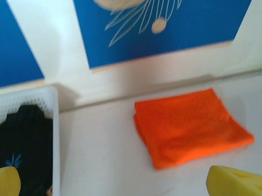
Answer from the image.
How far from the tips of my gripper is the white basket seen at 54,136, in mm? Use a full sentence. From the end effector fingertips to the white basket seen at 54,136 it is 346 millimetres.
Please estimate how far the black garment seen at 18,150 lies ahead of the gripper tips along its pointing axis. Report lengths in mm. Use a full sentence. The black garment seen at 18,150 lies ahead of the gripper tips, along the gripper axis, by 290 millimetres.
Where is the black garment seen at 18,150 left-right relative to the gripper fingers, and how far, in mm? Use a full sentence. Measured sideways from the fingers, the position of the black garment seen at 18,150 is 222 millimetres left.
